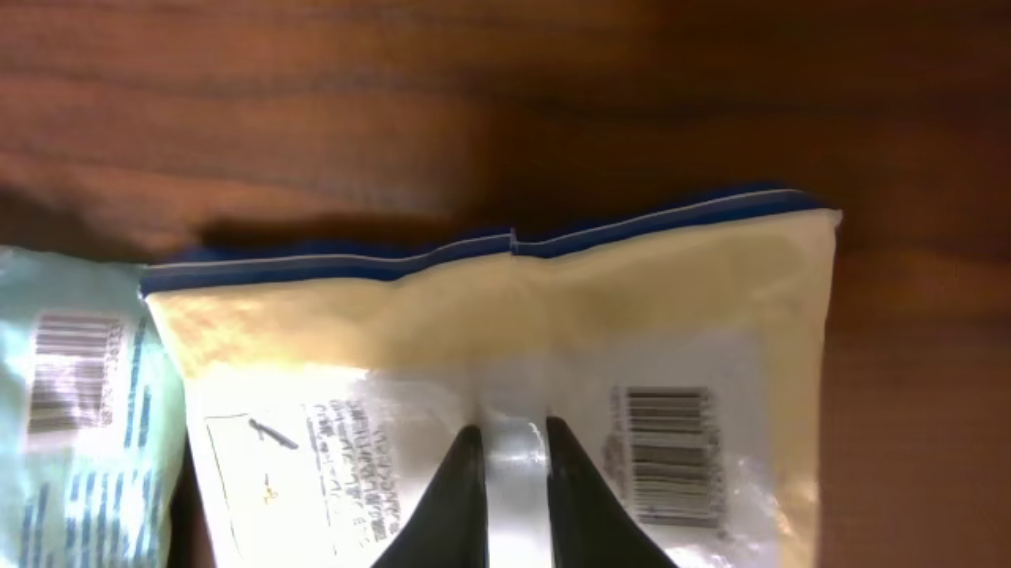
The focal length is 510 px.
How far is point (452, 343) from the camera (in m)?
0.10
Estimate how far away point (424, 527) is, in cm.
6.2
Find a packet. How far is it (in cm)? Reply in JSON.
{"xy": [92, 440], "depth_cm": 10.4}
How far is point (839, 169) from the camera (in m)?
0.11
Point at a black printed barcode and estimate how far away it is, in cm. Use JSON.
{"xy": [79, 338], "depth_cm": 10.2}
